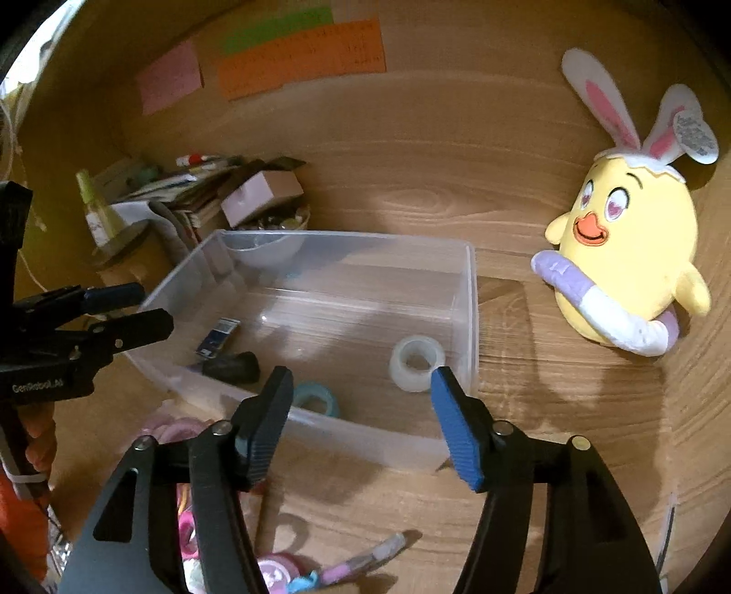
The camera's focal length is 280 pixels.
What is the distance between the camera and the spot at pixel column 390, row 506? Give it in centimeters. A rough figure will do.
About 14 cm.

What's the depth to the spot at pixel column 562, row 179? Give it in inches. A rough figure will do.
About 9 in.

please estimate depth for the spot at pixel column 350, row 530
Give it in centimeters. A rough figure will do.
About 13 cm.

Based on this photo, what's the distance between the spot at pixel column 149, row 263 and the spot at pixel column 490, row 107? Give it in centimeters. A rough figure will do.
About 38 cm.

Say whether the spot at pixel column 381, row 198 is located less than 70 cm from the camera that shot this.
Yes.

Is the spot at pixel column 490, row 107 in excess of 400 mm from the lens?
No.

